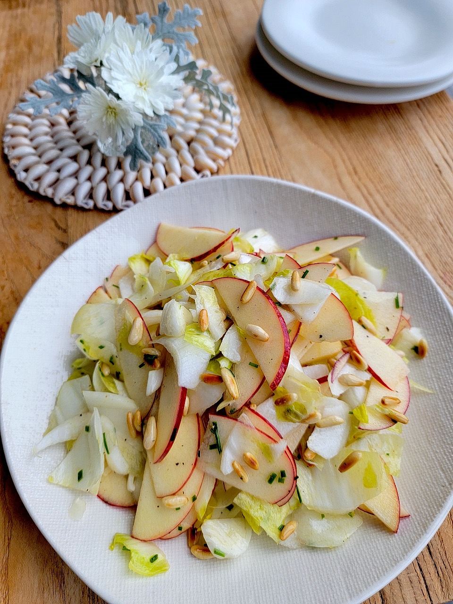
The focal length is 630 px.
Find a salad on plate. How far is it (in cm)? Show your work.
Position in the image: (239, 396)
Edges: (37, 444), (426, 347)
Span in pixels = √((426 − 37)² + (444 − 347)²) = 401 px
True span ≈ 21.9 cm
Distance = focal length × true span / span in pixels = 630 × 21.9 / 401 = 34.4 cm
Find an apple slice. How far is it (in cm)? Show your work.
Position in the image: (133, 355)
Edges: (124, 299), (144, 416)
Span in pixels = √((144 − 124)² + (416 − 299)²) = 119 px
True span ≈ 6.7 cm
Distance = focal length × true span / span in pixels = 630 × 6.7 / 119 = 35.5 cm
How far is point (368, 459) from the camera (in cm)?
33.4
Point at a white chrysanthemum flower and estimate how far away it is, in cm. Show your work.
Position in the image: (143, 78)
Edges: (107, 56), (179, 98)
Span in pixels = √((179 − 107)² + (98 − 56)²) = 83 px
True span ≈ 5.4 cm
Distance = focal length × true span / span in pixels = 630 × 5.4 / 83 = 41.0 cm
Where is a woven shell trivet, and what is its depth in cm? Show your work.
Position in the image: (113, 177)
Edges: (10, 165), (239, 139)
Span in pixels = √((239 − 10)² + (165 − 139)²) = 230 px
True span ≈ 17.0 cm
Distance = focal length × true span / span in pixels = 630 × 17.0 / 230 = 46.6 cm
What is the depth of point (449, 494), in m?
0.329
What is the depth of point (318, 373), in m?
0.353
